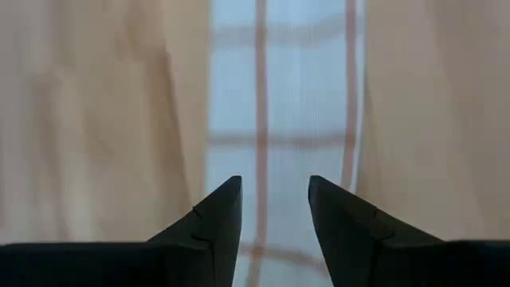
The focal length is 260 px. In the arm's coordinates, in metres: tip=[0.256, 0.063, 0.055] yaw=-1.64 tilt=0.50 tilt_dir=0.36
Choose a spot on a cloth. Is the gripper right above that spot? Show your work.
Cloth: pixel (285, 72)
Where the gripper would land: (292, 180)
Error right in the picture ≈ -0.003 m
Error up in the picture ≈ 0.076 m
Picture right, in the arm's axes = (cos(yaw), sin(yaw)) = (cos(-1.64), sin(-1.64)) = (-0.069, -0.998)
Picture up, in the arm's axes = (-sin(yaw), cos(yaw)) = (0.998, -0.069)
Move = error right · picture right + error up · picture up = -0.003 · (-0.069, -0.998) + 0.076 · (0.998, -0.069) = (0.076, -0.002) m
Target = tip + move = (0.256, 0.063) + (0.076, -0.002) = (0.332, 0.061) m
Length of the move = √(0.076² + (-0.002)²) = 0.076 m
Lined up (within 0.02 m)? 0.076 ≥ 0.02, so no
